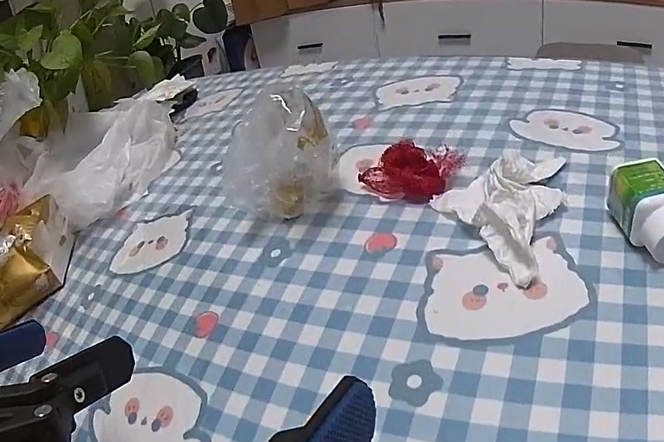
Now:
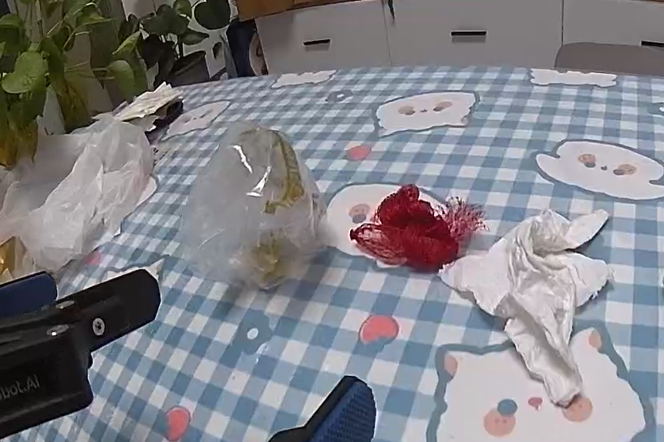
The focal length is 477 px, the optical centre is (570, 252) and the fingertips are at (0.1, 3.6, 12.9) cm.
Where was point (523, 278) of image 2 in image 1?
[495, 195]
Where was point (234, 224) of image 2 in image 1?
[269, 159]
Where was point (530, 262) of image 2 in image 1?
[500, 183]
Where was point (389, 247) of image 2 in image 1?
[389, 185]
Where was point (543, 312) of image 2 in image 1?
[509, 215]
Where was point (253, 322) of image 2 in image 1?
[276, 245]
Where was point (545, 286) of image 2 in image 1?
[512, 202]
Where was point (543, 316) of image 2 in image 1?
[508, 218]
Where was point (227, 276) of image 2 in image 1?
[255, 211]
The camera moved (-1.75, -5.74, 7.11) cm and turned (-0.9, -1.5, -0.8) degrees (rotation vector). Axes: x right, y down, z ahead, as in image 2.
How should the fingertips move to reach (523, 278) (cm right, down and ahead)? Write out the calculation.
Same point in image 1: (495, 195)
Lens distortion: small
Corrected for the turn = (495, 195) rotated by (0.9, 1.5, 0.8) degrees = (508, 187)
Disparity in y = 187 − 278 = -91 px
Pixels from centre = 187 − 252 = -65 px
Depth = (focal length × move down − pixels from centre × move ahead) ÷ disparity = (477 × (-5.74) − (-65) × 7.11) ÷ (-91) = (-2737.98 − (-462.15)) ÷ (-91) = -2275.83 ÷ (-91) = 25.0 cm
Right of the camera = (x − centre x) × depth ÷ focal length = (523 − 570) × 25.0 ÷ 477 = -2.5 cm
Down from the camera = (y − centre y) × depth ÷ focal length = (278 − 252) × 25.0 ÷ 477 = 1.4 cm
Offset = (right, down, depth) − fingertips = (-2.5, 1.4, 25.0) − (0.1, 3.6, 12.9) = (-2.6, -2.2, 12.1) cm
Between the fingers? no
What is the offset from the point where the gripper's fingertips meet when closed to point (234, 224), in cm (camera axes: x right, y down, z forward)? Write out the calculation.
Same point in image 1: (269, 159)
Lens distortion: too large to triangulate
Estimated depth ≈ 21.0 cm
Right of the camera ≈ -18.2 cm
Down from the camera ≈ -1.5 cm
Offset = (right, down, depth) − fingertips = (-18.2, -1.5, 21.0) − (0.1, 3.6, 12.9) = (-18.3, -5.1, 8.1) cm
Between the fingers? no
